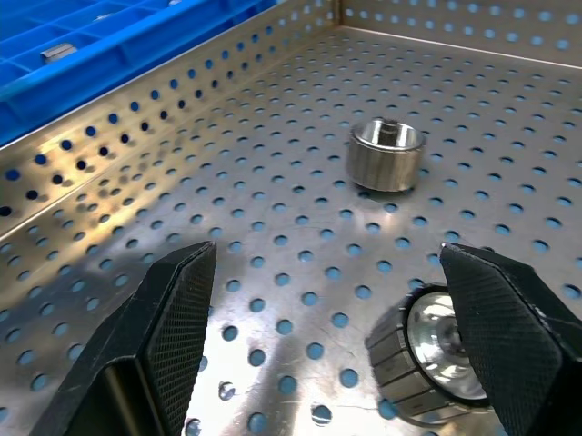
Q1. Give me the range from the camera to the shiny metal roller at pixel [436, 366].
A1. 10.0 centimeters.

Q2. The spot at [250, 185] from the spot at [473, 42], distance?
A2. 22.4 centimeters.

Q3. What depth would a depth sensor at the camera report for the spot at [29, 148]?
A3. 19.4 centimeters.

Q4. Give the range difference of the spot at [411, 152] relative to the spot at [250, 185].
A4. -3.9 centimeters.

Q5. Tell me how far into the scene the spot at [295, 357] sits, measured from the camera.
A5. 14.2 centimeters.

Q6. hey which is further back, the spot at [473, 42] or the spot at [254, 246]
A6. The spot at [473, 42].

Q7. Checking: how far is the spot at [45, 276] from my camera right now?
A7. 18.7 centimeters.

